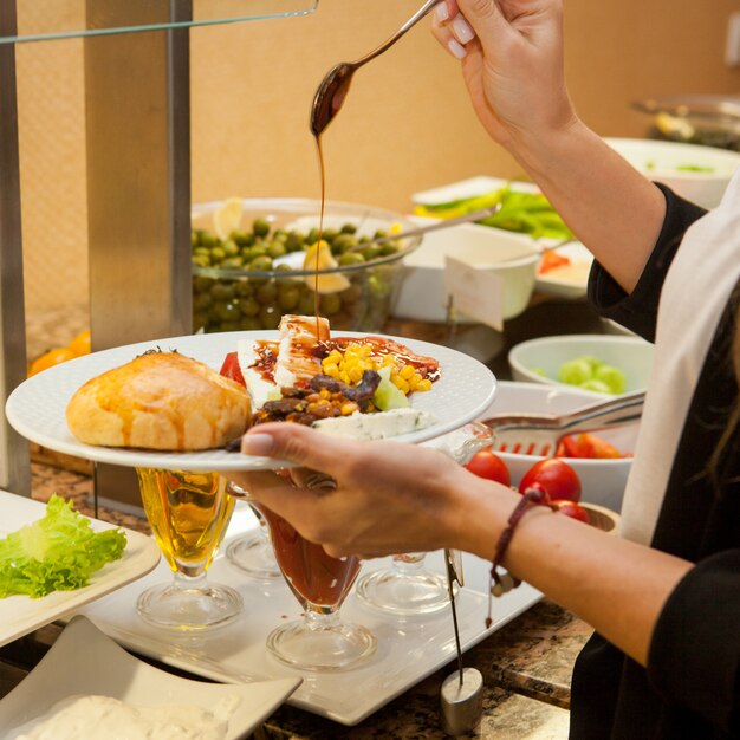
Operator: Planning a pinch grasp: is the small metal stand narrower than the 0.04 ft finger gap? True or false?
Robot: False.
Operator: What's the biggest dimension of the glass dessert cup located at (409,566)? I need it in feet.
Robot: About 0.5 ft.
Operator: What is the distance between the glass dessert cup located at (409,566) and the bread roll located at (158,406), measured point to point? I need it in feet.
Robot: About 1.1 ft.
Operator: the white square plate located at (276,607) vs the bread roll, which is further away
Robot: The white square plate.
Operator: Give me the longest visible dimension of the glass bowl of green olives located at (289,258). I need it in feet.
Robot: About 0.7 ft.
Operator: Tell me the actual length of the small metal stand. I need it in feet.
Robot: About 0.4 ft.
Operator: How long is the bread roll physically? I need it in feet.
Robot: About 0.3 ft.
